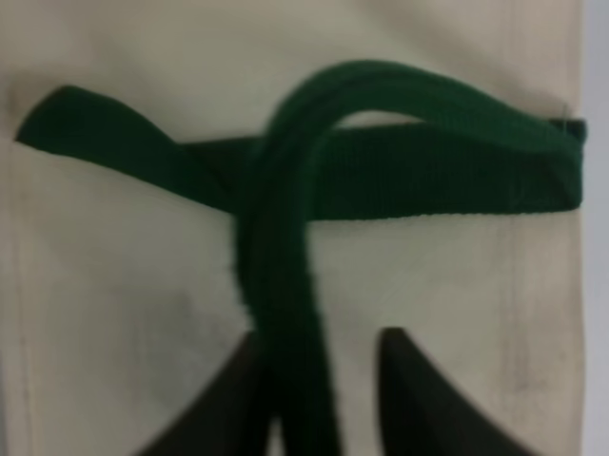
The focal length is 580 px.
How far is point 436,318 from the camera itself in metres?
0.286

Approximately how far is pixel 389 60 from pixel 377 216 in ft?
0.244

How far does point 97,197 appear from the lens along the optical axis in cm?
26.9

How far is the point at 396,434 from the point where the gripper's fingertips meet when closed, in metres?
0.024

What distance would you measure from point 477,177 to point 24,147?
21.0 centimetres

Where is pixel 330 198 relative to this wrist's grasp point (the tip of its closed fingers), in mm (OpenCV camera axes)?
(7, -46, 151)

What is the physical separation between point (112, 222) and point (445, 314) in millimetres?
167

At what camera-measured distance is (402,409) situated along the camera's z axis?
9.7 centimetres

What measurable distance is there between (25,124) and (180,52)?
0.253 feet

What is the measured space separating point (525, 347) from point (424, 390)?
0.223 metres

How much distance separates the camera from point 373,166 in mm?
274

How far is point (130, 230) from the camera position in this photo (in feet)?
0.893

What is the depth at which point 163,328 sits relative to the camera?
280 millimetres

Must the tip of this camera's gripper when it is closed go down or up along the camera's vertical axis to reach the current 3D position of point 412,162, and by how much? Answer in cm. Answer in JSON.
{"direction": "up", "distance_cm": 6.3}

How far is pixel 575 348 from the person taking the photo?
0.298 metres

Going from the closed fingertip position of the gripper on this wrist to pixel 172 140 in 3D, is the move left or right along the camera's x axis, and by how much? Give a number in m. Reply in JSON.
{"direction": "left", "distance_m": 0.067}

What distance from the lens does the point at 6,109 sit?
26.1cm

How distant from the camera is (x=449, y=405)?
9.0 centimetres

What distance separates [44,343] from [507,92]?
252 millimetres

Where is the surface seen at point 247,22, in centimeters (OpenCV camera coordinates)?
(-2.9, -9.8, 27.1)

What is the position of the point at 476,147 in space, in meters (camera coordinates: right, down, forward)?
(0.079, -0.040, 0.275)

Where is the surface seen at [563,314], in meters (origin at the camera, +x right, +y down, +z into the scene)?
(0.129, 0.042, 0.295)
